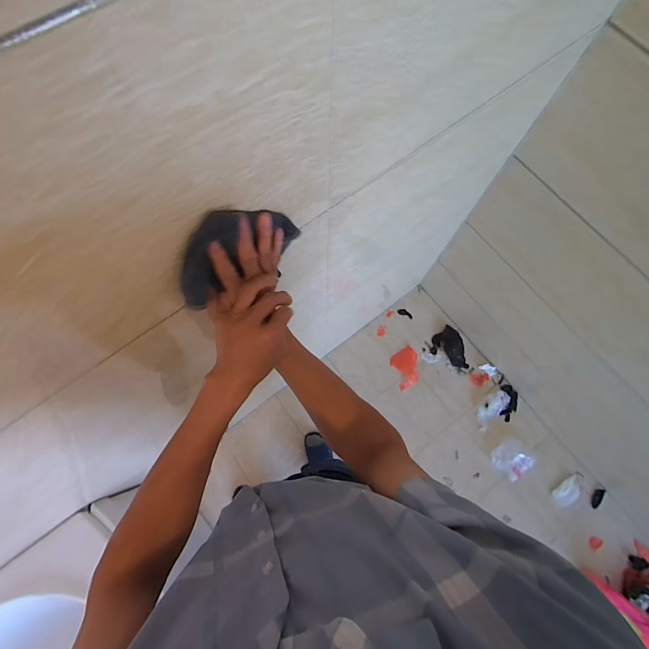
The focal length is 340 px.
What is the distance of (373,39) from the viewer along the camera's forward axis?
0.29m

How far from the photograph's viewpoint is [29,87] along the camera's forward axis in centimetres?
17.3

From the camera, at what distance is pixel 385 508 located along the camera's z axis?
344 millimetres

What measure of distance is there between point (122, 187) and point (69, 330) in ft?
0.57

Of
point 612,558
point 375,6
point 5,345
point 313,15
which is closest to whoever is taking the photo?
point 313,15

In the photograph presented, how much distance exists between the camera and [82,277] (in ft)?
0.96

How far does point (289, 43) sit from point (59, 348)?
35.3 centimetres

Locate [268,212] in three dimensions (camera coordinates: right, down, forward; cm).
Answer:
(-6.3, -12.5, 37.5)

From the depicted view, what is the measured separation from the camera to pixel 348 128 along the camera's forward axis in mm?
357

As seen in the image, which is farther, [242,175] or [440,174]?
[440,174]

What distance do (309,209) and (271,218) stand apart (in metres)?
0.08

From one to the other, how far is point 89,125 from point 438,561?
39.0cm

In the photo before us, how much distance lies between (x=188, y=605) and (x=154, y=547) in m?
0.09

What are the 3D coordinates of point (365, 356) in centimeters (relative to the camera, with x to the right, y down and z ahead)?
(19.2, 15.0, 157.0)

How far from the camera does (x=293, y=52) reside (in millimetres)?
249

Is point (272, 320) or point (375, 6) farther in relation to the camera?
point (272, 320)

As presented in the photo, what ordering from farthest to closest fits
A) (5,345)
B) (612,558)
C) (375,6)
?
(612,558) → (5,345) → (375,6)

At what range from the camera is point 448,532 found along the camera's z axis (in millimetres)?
277

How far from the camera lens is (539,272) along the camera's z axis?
1051mm

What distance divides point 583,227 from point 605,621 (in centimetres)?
87.8

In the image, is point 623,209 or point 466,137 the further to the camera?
point 623,209

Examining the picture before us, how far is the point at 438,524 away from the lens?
0.29m

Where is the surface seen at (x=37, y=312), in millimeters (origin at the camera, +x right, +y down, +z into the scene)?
(-250, -10, 293)
